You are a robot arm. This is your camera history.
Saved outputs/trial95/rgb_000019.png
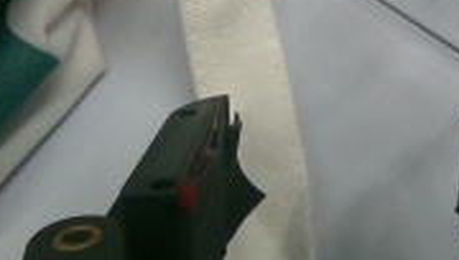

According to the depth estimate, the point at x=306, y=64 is 0.150 m from the camera.
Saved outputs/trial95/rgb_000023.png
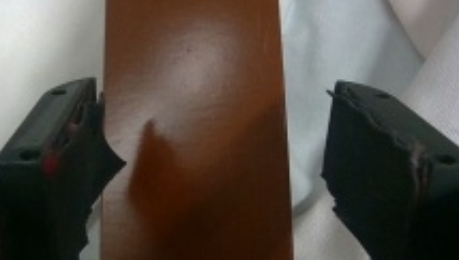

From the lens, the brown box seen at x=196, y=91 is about 0.124 m away.
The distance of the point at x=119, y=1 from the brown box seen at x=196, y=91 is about 0.035 m.
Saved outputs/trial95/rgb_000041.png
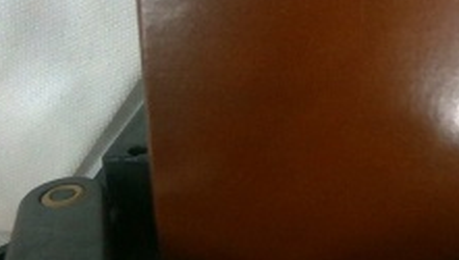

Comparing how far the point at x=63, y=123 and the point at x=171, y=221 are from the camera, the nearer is the point at x=171, y=221.
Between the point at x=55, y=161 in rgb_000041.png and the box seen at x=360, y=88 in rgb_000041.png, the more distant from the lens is the point at x=55, y=161 in rgb_000041.png.
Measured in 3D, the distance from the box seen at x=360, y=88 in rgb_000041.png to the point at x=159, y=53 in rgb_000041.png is 0.027 m.
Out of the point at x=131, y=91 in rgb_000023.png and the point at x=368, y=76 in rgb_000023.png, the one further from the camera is the point at x=368, y=76 in rgb_000023.png.
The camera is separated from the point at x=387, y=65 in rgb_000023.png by 0.189 m.
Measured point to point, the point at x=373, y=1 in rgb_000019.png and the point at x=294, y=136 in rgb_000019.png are 0.054 m apart.
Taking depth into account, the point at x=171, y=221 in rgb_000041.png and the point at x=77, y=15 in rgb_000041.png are 0.069 m apart.
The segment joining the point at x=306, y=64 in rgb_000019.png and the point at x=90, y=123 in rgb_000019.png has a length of 0.060 m.
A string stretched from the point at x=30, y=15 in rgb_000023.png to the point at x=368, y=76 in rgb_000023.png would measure 0.136 m.
